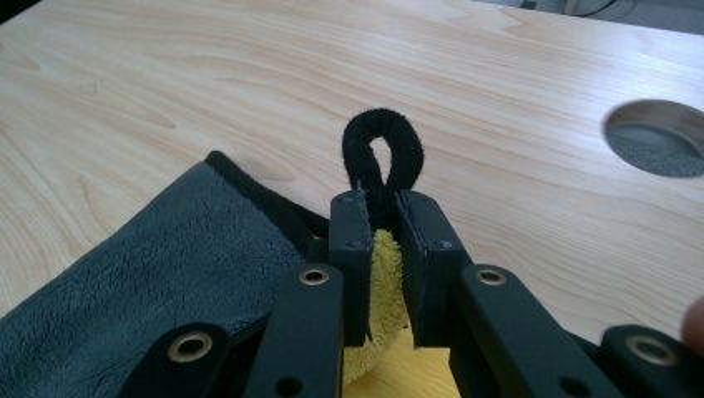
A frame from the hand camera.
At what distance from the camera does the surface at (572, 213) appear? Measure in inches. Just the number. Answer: 6.1
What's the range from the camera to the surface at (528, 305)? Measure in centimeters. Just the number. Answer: 6.3
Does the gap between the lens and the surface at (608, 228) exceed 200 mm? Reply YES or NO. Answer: NO
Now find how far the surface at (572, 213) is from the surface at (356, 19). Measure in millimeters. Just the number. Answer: 200
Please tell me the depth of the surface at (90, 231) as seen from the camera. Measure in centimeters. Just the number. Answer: 19.4
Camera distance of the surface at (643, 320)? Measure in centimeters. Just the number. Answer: 12.9
